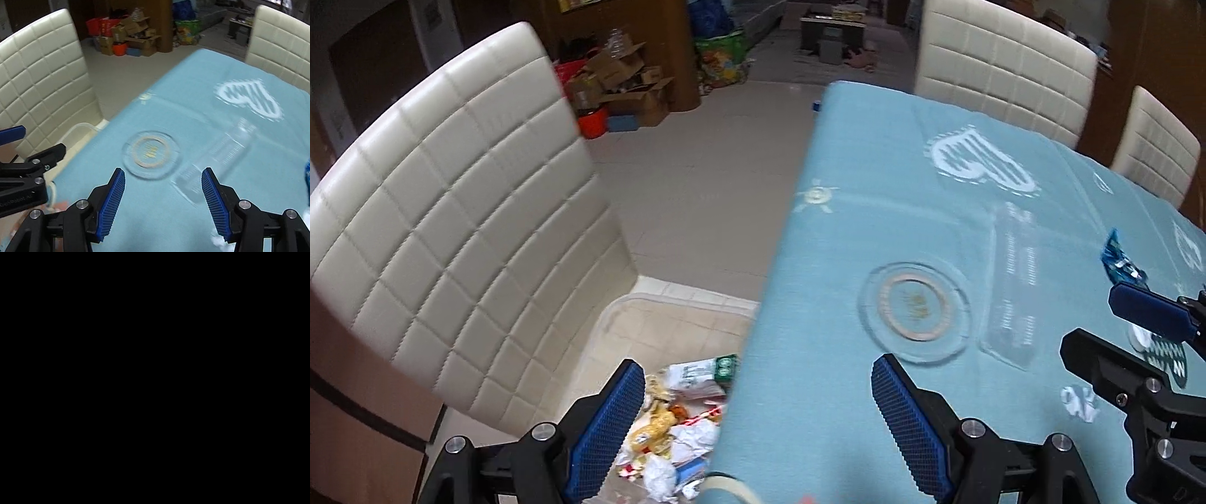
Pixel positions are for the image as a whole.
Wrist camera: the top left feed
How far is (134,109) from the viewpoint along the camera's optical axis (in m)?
0.321

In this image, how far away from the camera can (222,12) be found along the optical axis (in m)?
3.268

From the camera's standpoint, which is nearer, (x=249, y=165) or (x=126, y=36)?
(x=249, y=165)

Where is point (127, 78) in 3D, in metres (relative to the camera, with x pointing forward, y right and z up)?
(1.802, -0.309, 0.523)

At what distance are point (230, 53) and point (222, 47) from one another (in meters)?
0.209

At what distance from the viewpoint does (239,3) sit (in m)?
3.841

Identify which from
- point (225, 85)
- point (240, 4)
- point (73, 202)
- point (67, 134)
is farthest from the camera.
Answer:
point (240, 4)

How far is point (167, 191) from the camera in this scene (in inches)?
8.41

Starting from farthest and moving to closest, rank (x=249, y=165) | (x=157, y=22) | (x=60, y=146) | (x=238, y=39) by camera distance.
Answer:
(x=238, y=39)
(x=157, y=22)
(x=249, y=165)
(x=60, y=146)

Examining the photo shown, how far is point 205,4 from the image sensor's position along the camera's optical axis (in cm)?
358.3

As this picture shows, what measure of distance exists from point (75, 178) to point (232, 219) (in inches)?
9.19

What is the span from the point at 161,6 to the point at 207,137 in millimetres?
2087

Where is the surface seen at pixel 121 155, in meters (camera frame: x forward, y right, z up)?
(0.254, -0.052, -0.046)

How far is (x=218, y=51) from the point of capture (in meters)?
2.250

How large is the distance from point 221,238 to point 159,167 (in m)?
0.133

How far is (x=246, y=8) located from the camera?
384.5 cm

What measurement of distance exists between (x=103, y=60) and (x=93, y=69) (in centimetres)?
24.8

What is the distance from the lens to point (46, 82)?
45.6 centimetres

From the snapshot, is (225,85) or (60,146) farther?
(225,85)

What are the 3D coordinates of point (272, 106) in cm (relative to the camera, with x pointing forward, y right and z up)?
(31.2, 26.6, 4.6)

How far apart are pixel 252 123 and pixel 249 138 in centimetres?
4.2

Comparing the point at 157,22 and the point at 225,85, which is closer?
the point at 225,85

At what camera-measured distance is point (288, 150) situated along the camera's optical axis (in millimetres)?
236
